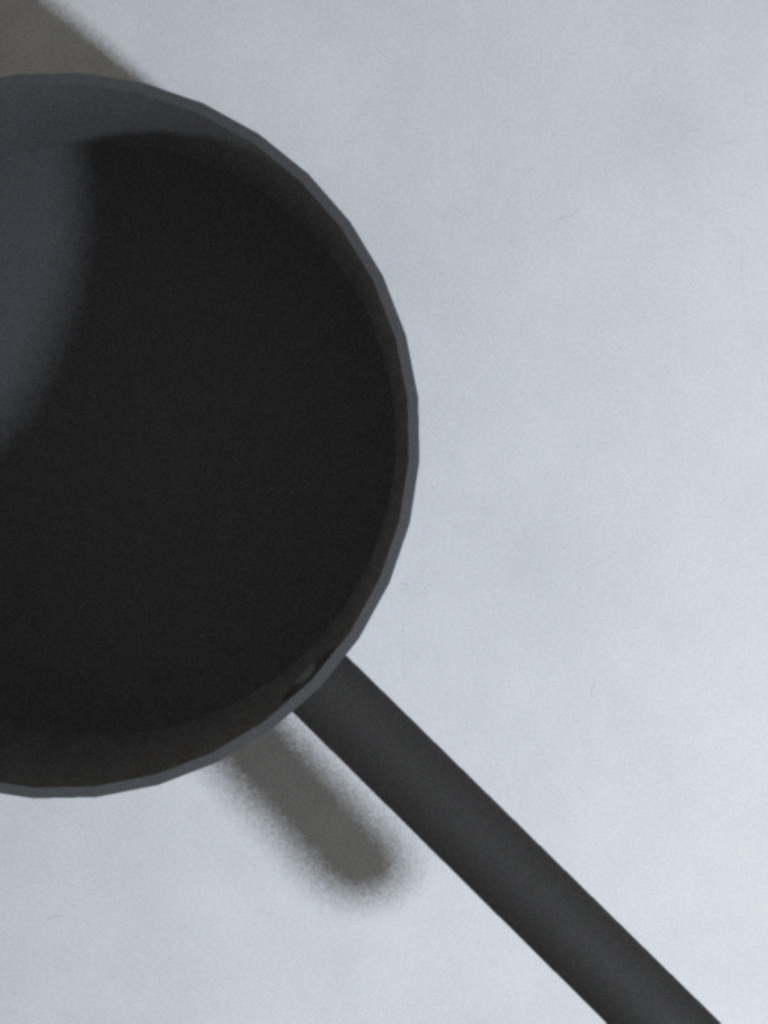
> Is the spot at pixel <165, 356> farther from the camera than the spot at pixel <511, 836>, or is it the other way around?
The spot at pixel <165, 356> is deeper.
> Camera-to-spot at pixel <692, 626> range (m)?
Somewhere near 0.847 m.
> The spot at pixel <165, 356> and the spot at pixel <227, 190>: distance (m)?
Around 0.056 m.
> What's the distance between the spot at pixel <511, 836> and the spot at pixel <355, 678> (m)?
roughly 0.061 m
